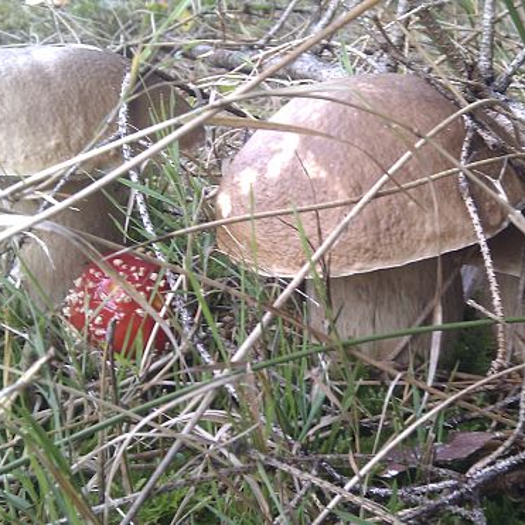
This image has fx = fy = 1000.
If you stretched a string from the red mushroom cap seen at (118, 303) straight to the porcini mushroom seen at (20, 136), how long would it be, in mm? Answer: 81 millimetres.
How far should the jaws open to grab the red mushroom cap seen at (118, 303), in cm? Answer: 4.3 centimetres.
